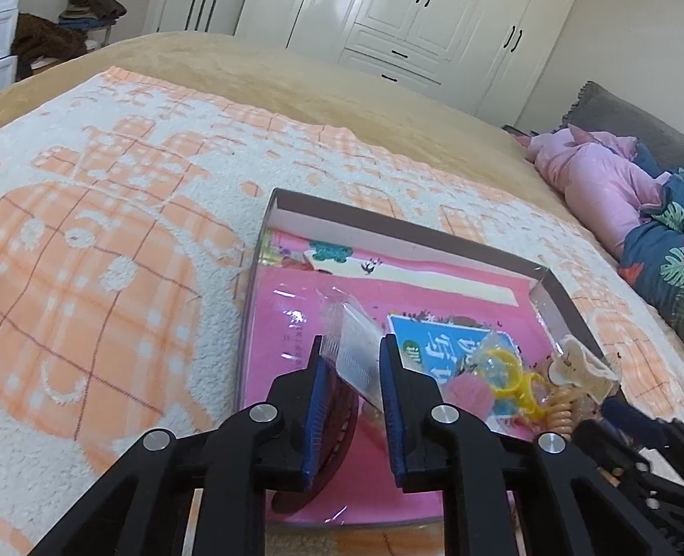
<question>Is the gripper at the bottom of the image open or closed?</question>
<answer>The gripper is open, with a visible gap between its two fingers.</answer>
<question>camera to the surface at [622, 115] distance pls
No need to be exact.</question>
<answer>Maybe 132cm.</answer>
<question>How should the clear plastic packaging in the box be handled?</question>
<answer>Pinch it gently and lift slowly.</answer>
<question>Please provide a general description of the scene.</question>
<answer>An open box with a pink interior and several small items inside rests on an orange-and-white patterned bedspread. The dark fingers of a gripper reach over the box from the foreground. Pillows lie to the right, and white cabinets with dark handles stand in the background.</answer>
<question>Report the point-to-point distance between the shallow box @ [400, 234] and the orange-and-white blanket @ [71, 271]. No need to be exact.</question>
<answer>Close to 26cm.</answer>
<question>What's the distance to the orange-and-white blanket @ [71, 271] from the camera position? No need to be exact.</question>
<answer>Roughly 17cm.</answer>
